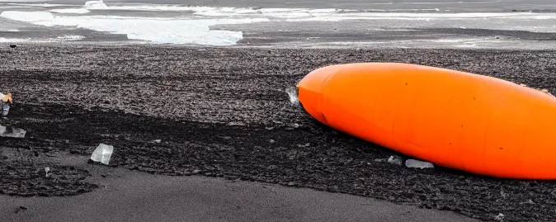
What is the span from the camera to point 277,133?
5.78 m

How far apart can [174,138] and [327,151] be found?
1.42 m

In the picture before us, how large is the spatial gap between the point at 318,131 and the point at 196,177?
1.64 meters

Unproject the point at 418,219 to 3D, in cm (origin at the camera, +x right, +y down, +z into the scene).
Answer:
(88, 69, 393)

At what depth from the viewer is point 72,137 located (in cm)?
543

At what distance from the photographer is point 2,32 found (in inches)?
749

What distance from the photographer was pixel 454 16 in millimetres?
38457

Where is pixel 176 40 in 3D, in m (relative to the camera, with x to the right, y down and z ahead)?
(-2.79, -1.93, 16.15)

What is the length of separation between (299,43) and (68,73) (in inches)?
320

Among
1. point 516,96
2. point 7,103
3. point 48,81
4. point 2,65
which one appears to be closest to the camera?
point 516,96

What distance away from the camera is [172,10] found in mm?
45001

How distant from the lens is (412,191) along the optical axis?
436 cm

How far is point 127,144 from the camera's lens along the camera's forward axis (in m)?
5.26

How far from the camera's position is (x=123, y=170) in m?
4.60

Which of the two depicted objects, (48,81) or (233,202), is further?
(48,81)

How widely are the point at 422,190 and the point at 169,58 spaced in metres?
8.07

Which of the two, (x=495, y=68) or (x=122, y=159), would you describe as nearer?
(x=122, y=159)

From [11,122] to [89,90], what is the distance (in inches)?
78.6

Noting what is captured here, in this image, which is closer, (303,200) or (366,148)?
(303,200)

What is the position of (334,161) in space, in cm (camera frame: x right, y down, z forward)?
(45, 41, 495)

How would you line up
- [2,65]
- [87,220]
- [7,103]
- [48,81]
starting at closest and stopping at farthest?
[87,220]
[7,103]
[48,81]
[2,65]

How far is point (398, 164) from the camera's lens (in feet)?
16.0

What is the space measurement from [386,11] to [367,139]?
4380cm
